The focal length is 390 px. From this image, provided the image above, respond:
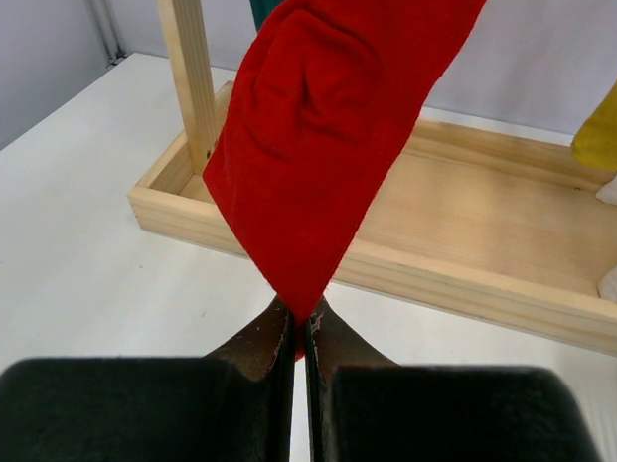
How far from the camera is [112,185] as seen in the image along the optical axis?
45.7 centimetres

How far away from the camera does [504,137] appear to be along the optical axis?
462mm

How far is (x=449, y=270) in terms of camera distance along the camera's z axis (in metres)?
0.33

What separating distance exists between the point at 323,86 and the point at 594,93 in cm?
61.2

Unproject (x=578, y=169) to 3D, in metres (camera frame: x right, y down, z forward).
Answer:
(0.320, -0.073, 0.455)

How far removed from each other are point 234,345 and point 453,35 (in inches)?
3.71

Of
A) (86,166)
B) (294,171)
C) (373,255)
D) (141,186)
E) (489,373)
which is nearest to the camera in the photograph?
(489,373)

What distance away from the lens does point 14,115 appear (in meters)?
0.56

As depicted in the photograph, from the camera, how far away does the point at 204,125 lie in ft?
1.41

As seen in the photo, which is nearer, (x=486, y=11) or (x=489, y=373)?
(x=489, y=373)

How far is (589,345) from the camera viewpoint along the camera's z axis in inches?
13.17

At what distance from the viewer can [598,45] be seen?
502 mm

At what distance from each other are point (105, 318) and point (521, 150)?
0.48m

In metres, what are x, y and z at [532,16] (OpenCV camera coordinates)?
(0.291, -0.280, 0.501)

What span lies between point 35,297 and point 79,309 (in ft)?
0.15

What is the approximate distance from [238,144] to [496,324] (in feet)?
1.05

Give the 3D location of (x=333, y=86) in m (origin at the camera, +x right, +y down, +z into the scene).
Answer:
(0.007, -0.039, 0.106)

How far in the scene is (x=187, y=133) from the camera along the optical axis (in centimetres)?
42.5

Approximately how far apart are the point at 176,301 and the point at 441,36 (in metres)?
0.32

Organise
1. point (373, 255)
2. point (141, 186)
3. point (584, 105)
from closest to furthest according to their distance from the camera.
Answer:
1. point (373, 255)
2. point (141, 186)
3. point (584, 105)

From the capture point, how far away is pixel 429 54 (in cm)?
10.2

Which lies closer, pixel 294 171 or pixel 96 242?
pixel 294 171

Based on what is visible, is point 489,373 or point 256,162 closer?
point 489,373
